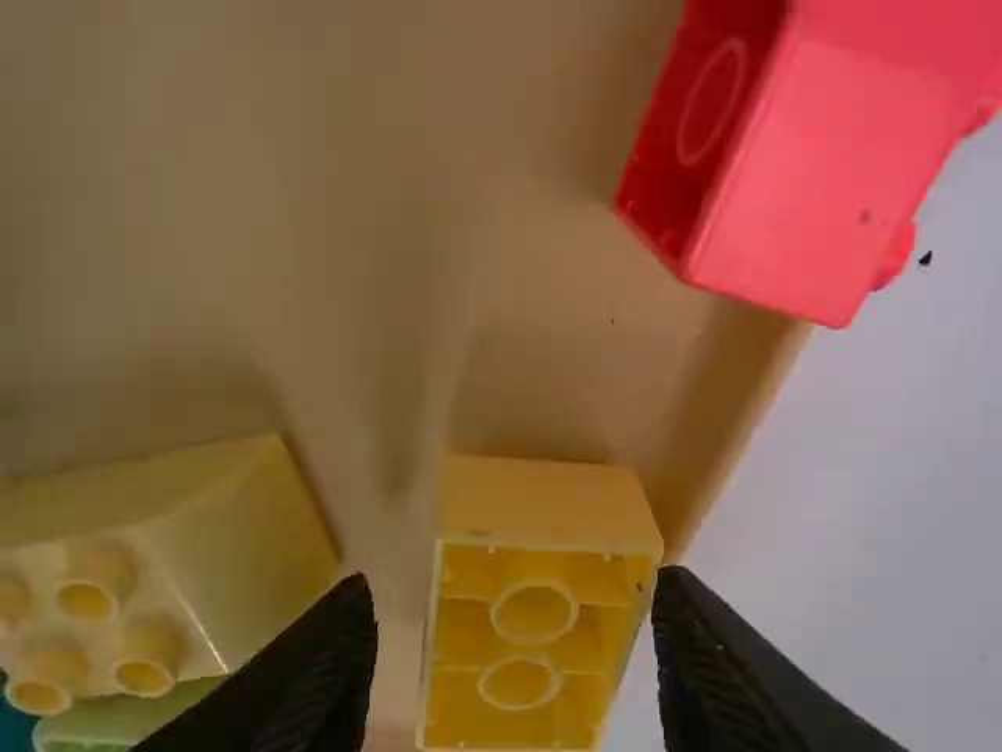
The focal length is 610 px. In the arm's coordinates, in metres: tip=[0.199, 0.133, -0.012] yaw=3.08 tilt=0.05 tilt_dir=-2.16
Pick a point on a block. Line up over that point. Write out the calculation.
Block: at (154, 571)
Where the gripper would land: (517, 603)
Error right in the picture ≈ -0.052 m
Error up in the picture ≈ 0.011 m
Picture right, in the arm's axes = (cos(yaw), sin(yaw)) = (cos(3.08), sin(3.08)) = (-0.998, 0.062)
Picture up, in the arm's axes = (-sin(yaw), cos(yaw)) = (-0.062, -0.998)
Move = error right · picture right + error up · picture up = -0.052 · (-0.998, 0.062) + 0.011 · (-0.062, -0.998) = (0.051, -0.014) m
Target = tip + move = (0.199, 0.133) + (0.051, -0.014) = (0.250, 0.119) m
Length of the move = √(0.051² + (-0.014)²) = 0.053 m
Lined up before moving (within 0.02 m)? 0.053 ≥ 0.02, so no
